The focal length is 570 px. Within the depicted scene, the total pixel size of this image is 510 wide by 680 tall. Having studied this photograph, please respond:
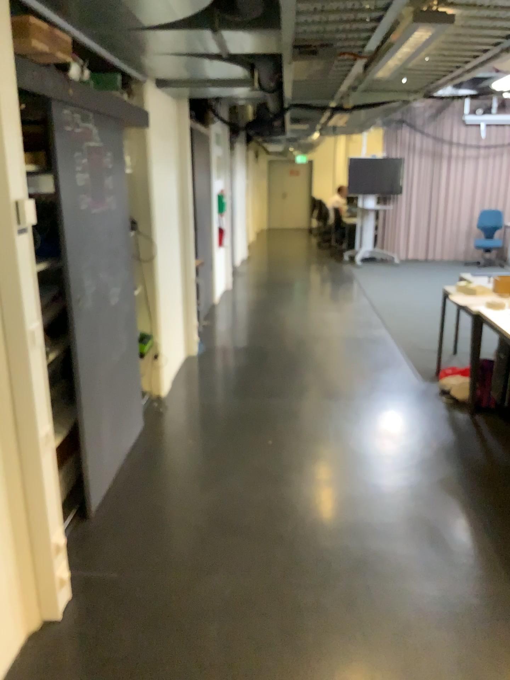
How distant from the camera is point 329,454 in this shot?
3.39m

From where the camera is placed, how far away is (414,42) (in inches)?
89.8

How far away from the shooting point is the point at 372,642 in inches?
79.4

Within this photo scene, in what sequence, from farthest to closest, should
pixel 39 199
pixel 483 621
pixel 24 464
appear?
1. pixel 39 199
2. pixel 483 621
3. pixel 24 464

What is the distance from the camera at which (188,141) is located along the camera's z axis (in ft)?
15.6

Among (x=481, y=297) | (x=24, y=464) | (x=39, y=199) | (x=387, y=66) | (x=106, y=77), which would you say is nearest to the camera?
(x=24, y=464)

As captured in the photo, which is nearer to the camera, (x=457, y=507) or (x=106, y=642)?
(x=106, y=642)

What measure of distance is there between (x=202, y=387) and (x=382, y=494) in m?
1.90

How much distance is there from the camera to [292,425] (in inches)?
150

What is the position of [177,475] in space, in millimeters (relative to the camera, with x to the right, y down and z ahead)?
(-419, 789, 3150)

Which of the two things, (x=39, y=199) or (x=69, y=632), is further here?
(x=39, y=199)

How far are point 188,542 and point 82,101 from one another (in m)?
2.01

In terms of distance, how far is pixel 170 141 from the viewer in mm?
4137

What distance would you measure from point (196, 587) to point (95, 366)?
117 centimetres

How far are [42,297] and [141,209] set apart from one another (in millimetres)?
1282

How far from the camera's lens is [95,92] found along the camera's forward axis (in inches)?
105

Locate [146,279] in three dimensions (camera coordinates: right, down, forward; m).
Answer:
(-0.77, -0.38, 4.06)

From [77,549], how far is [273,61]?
2577 millimetres

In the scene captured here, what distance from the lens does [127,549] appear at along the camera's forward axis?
252 cm

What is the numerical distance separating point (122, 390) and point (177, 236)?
5.34 feet

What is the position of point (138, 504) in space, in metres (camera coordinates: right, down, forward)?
(-0.58, 0.86, 2.87)

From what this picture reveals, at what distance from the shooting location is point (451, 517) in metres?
2.74
